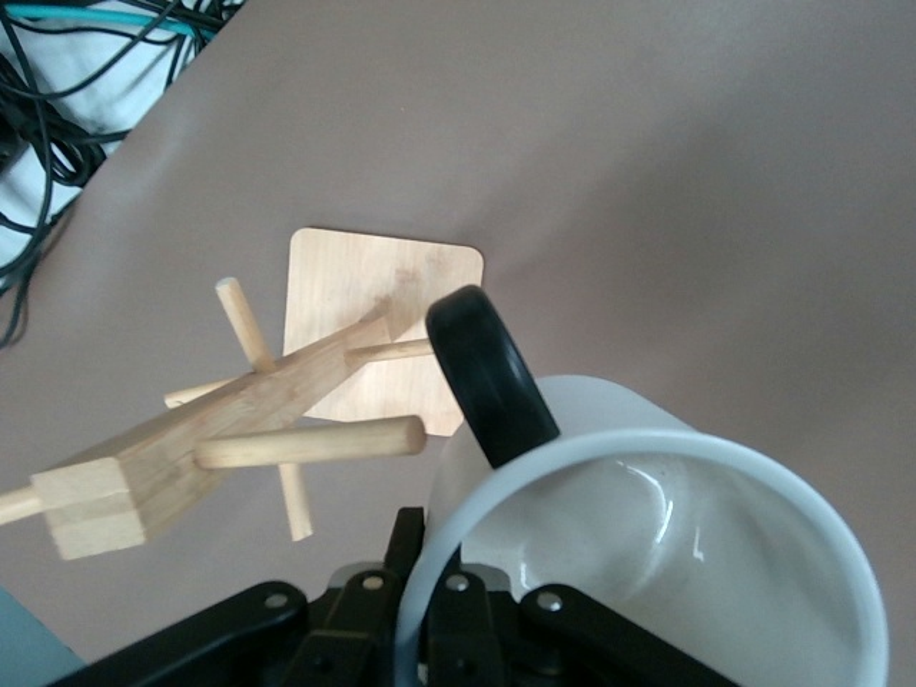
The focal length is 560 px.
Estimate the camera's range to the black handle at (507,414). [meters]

Close to 0.110 meters.

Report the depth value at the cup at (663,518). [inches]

Depth: 7.4 inches.

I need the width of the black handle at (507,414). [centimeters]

Approximately 1.5 centimeters.

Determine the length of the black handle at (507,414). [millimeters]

Estimated 35 millimeters.

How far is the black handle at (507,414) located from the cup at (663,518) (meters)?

My estimate is 0.107 meters.

